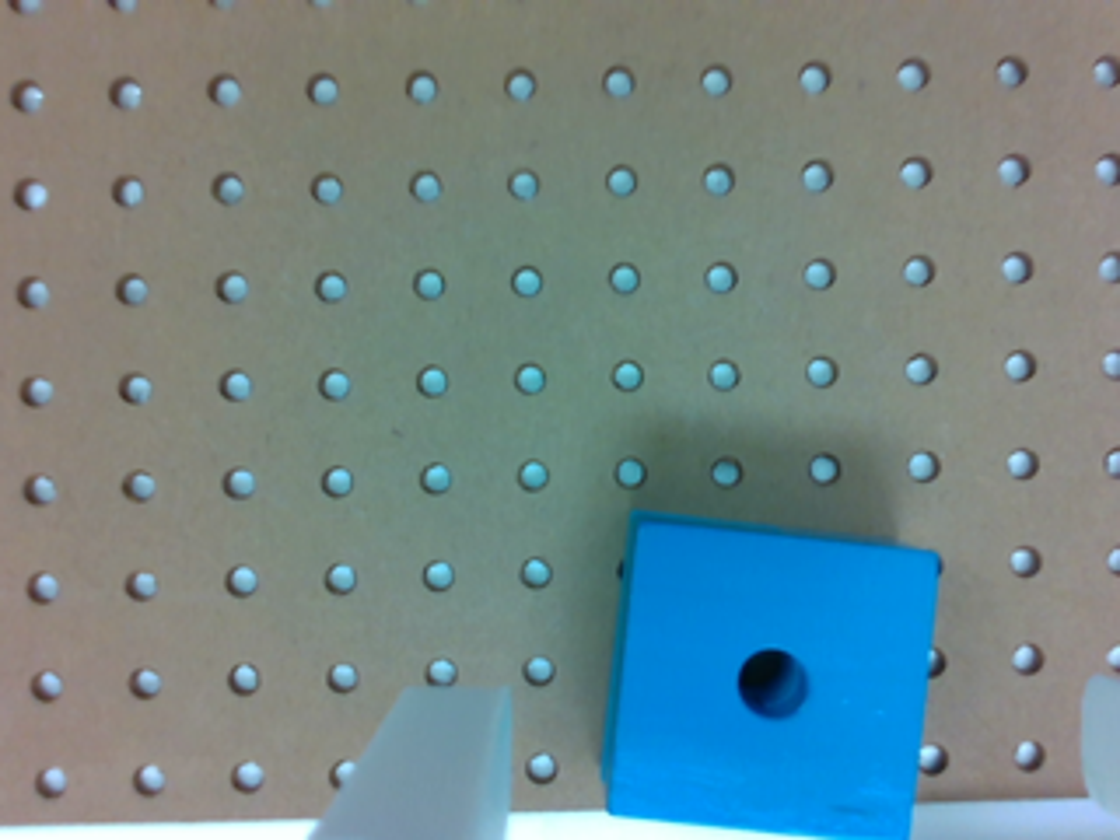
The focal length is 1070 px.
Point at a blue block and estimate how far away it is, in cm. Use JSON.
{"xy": [768, 708], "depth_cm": 25.6}
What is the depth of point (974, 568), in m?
0.28
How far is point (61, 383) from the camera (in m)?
0.28
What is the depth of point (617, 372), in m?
0.28
